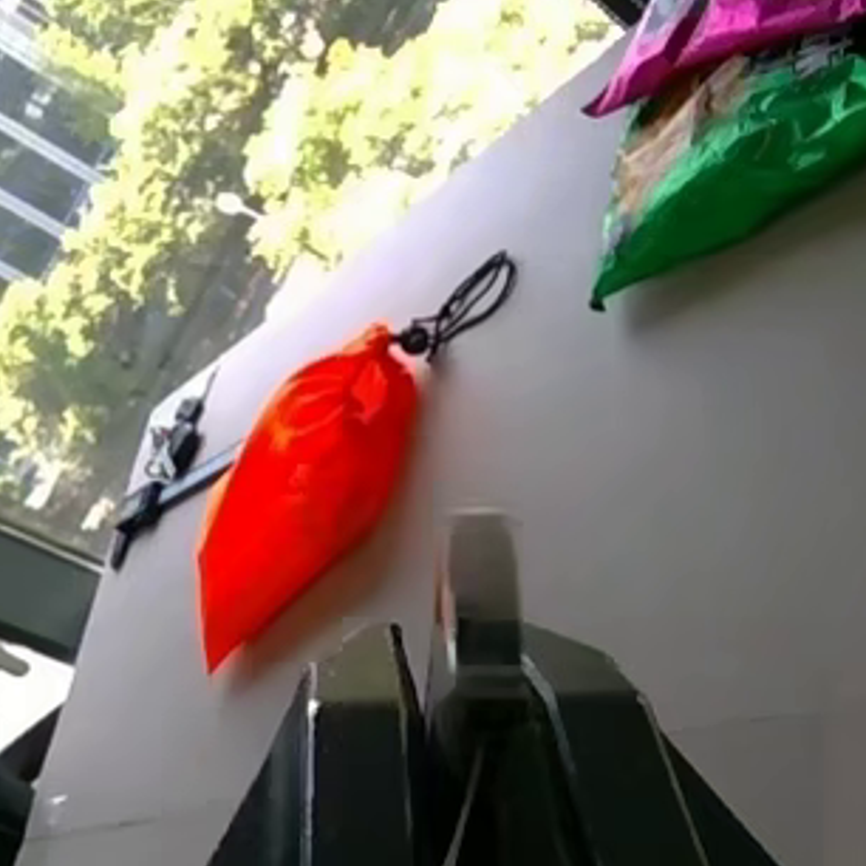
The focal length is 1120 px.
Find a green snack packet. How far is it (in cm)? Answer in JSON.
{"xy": [748, 134], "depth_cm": 39.7}
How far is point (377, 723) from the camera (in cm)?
7.9
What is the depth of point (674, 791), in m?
0.071
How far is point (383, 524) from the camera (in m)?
0.579
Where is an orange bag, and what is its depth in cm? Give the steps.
Pixel: (321, 459)
Endpoints: (266, 404), (396, 485)
Span in pixels = sqrt((396 - 266)^2 + (485 - 404)^2) = 153 px
True span ≈ 8.0 cm
Depth = focal length * true span / span in pixels = 1120 * 8.0 / 153 = 58.6 cm
